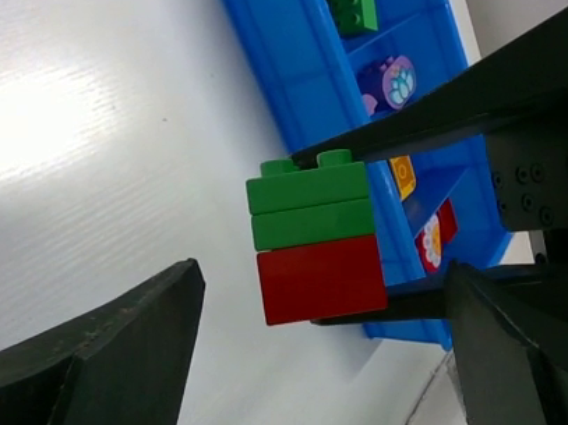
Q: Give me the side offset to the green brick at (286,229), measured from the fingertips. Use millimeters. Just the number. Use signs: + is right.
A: -8
